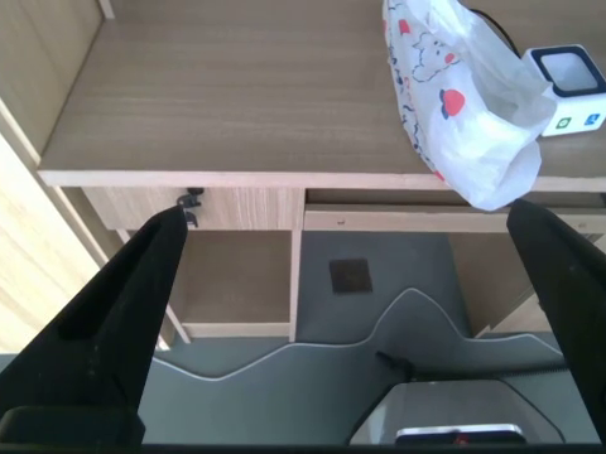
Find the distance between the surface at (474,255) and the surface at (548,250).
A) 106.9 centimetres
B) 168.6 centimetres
A) 106.9 centimetres
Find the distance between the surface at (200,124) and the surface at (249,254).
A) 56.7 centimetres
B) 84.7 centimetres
A) 56.7 centimetres
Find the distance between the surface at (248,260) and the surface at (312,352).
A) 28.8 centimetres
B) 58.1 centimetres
A) 28.8 centimetres
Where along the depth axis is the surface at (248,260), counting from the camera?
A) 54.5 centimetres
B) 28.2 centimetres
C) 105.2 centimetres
C) 105.2 centimetres
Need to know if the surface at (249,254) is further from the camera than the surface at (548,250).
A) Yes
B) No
A) Yes
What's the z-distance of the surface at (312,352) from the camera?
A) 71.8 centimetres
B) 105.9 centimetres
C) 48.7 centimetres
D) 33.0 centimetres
B) 105.9 centimetres
